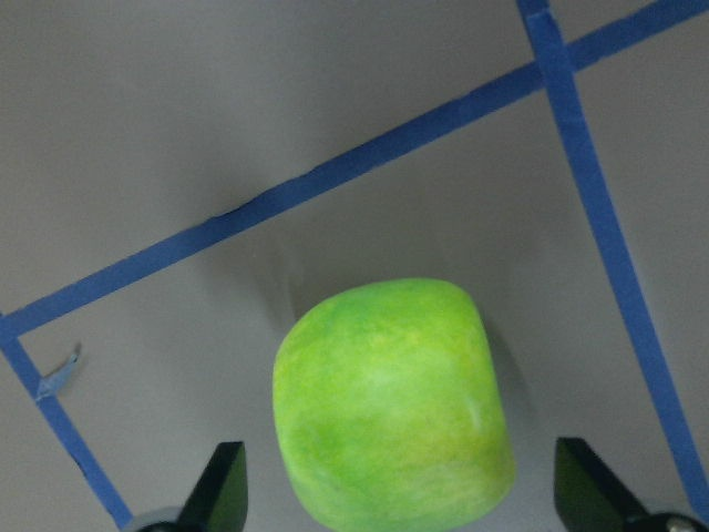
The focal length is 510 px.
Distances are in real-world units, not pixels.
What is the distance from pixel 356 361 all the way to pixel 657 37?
147 mm

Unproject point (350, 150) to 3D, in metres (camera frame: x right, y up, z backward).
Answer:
(-0.003, 0.041, -0.184)

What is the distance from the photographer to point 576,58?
173 mm

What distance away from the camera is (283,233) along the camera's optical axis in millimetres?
192

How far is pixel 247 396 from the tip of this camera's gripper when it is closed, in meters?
0.076

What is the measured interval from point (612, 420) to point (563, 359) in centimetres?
3.5

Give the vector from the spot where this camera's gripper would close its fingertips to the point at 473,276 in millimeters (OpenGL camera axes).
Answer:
(31, 54, -33)

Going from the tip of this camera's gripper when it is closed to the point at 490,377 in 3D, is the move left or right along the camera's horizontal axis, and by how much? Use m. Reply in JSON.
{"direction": "right", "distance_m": 0.028}

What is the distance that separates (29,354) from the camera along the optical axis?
207mm

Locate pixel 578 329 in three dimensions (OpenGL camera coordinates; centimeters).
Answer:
(8.5, -2.5, -19.8)

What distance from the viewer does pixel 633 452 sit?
21.2 centimetres

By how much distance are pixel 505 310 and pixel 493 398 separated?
4.9 centimetres

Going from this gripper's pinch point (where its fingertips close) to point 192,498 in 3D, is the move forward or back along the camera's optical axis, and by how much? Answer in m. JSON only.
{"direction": "back", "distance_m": 0.044}

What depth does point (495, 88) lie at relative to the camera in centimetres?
17.7

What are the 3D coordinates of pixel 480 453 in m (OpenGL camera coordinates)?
(0.035, -0.054, -0.147)

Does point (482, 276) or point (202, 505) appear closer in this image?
point (202, 505)

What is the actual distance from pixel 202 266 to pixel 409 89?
0.330ft

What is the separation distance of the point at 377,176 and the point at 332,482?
0.337 feet

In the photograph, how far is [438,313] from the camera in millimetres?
153

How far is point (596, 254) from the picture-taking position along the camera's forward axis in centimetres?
19.0

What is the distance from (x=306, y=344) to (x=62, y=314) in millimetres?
113

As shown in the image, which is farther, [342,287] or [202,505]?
[342,287]

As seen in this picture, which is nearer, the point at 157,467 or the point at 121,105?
the point at 121,105

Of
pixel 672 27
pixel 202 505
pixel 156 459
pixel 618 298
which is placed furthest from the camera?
pixel 156 459

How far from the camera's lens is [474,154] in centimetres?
18.2

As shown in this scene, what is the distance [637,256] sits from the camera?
0.624 ft

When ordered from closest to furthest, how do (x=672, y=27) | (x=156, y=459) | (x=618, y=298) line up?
(x=672, y=27) → (x=618, y=298) → (x=156, y=459)
